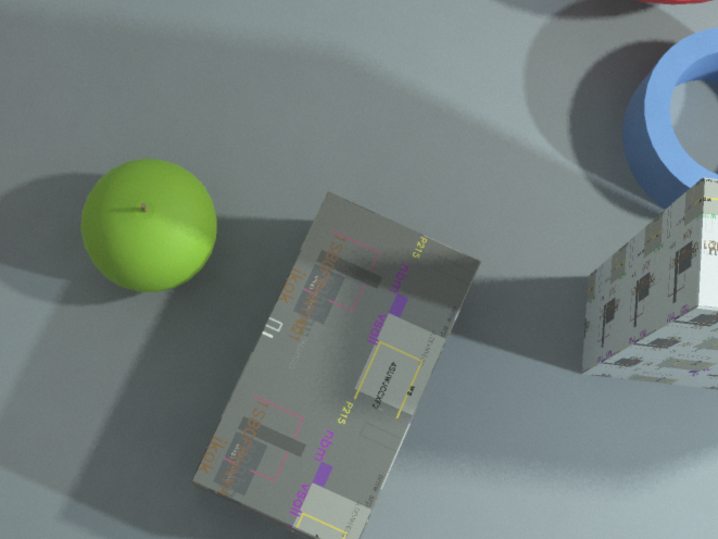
- More than 50 cm between the camera and the spot at pixel (171, 133)? (yes/no)
- yes
- Distance between the spot at pixel (504, 234) and the spot at pixel (7, 202) please
I need it in centimetres. Reply in plain English.
- The distance separating the spot at pixel (504, 234) and the spot at pixel (7, 202) is roughly 28.6 cm.
- how far apart the spot at pixel (171, 133) and the spot at pixel (405, 429)
I need it in centimetres. Reply in plain English.
- distance from the spot at pixel (171, 133) to the spot at pixel (405, 429) is roughly 22.9 cm
